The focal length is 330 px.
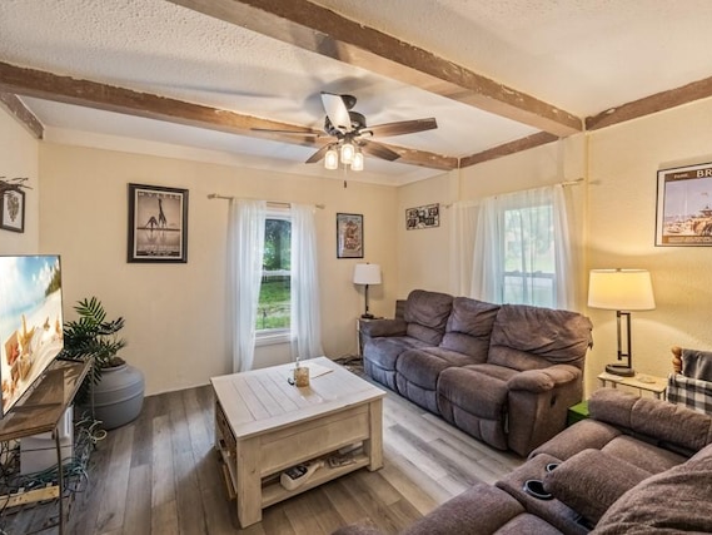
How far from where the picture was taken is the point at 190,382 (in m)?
3.52

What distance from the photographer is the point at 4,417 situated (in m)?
1.38

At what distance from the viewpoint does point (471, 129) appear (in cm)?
306

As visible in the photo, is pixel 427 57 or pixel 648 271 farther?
pixel 648 271

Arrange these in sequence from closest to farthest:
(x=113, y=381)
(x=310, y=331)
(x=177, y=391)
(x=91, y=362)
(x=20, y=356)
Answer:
(x=20, y=356) < (x=91, y=362) < (x=113, y=381) < (x=177, y=391) < (x=310, y=331)

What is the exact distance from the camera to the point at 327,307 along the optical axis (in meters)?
4.37

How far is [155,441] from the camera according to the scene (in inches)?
98.9

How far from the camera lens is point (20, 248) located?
2.54 meters

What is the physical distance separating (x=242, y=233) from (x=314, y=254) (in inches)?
34.6

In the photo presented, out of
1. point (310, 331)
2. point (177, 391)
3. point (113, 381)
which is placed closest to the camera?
point (113, 381)

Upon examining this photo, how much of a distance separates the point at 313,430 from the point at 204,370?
2.13 metres

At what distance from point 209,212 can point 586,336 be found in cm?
369

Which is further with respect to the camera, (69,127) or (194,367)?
(194,367)

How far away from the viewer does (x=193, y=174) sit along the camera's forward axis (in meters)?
3.51

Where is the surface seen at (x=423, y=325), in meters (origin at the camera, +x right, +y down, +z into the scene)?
(0.77, 0.66, 3.83)

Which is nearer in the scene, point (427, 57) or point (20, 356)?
point (20, 356)

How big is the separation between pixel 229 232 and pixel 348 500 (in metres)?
2.81

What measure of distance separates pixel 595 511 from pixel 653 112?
8.91ft

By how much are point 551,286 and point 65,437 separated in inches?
151

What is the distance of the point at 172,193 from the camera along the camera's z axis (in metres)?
3.38

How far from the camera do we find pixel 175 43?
5.83ft

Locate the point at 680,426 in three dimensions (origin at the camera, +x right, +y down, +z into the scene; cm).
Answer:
(152, 74, 157)

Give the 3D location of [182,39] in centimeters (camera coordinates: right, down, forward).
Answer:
(-91, -119, 175)
